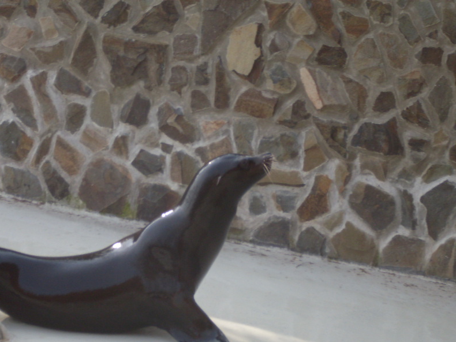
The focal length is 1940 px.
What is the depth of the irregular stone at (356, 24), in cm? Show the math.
Endpoints: (340, 14), (369, 24)
True size: about 13.7 cm
Size in pixels = sqrt((369 - 340)^2 + (24 - 14)^2) = 31 px
Distance from the camera = focal length * true size / size in pixels = 1940 * 13.7 / 31 = 857.4 cm
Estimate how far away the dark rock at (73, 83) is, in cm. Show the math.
Endpoints: (57, 72), (89, 96)
True size: about 19.1 cm
Size in pixels = sqrt((89 - 57)^2 + (96 - 72)^2) = 40 px
Distance from the camera = focal length * true size / size in pixels = 1940 * 19.1 / 40 = 926.4 cm
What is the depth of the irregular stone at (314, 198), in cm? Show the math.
Endpoints: (327, 176), (301, 221)
True size: about 24.0 cm
Size in pixels = sqrt((327 - 301)^2 + (221 - 176)^2) = 52 px
Distance from the camera = focal length * true size / size in pixels = 1940 * 24.0 / 52 = 895.4 cm
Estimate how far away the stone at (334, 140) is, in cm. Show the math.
Endpoints: (315, 118), (346, 157)
True size: about 22.7 cm
Size in pixels = sqrt((346 - 315)^2 + (157 - 118)^2) = 50 px
Distance from the camera = focal length * true size / size in pixels = 1940 * 22.7 / 50 = 880.8 cm
